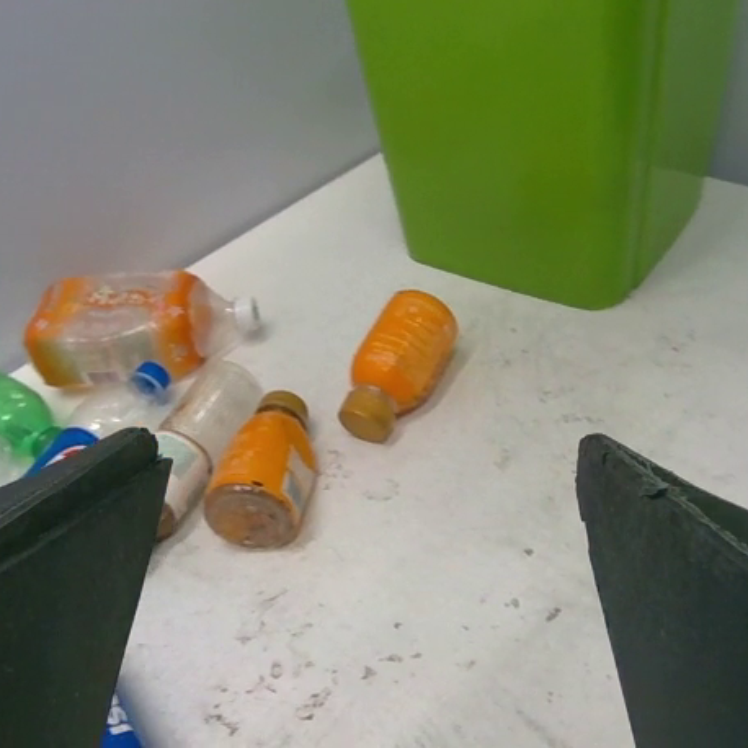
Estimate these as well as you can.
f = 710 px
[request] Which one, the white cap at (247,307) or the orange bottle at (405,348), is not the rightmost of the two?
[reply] the white cap
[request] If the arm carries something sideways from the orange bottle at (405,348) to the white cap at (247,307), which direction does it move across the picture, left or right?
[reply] left
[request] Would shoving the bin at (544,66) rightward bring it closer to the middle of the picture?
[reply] no
